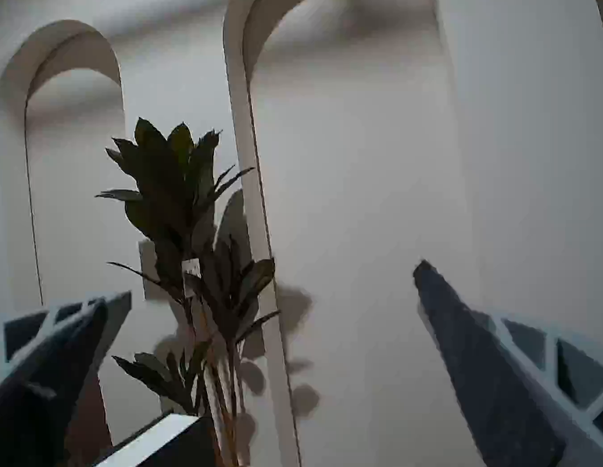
The spot at (x=285, y=262) and the spot at (x=472, y=193): which of them is farther from the lens? Answer in a sentence.
Given the spot at (x=285, y=262) and the spot at (x=472, y=193), the farther one from the lens is the spot at (x=285, y=262).
I'd like the distance from the camera to the spot at (x=501, y=14). Answer in a sentence.
The camera sees the spot at (x=501, y=14) at a depth of 1.31 metres.
Identify the one closer to the camera: the spot at (x=498, y=216) or the spot at (x=13, y=287). Answer in a sentence.
Of the spot at (x=498, y=216) and the spot at (x=13, y=287), the camera is closer to the spot at (x=498, y=216).
What is the distance between the camera and the spot at (x=82, y=30)? Answer in a sentence.
The z-distance from the camera to the spot at (x=82, y=30) is 1.87 metres.
distance camera the spot at (x=214, y=213)
Answer in a sentence.
The estimated depth of the spot at (x=214, y=213) from the camera is 1.64 metres.
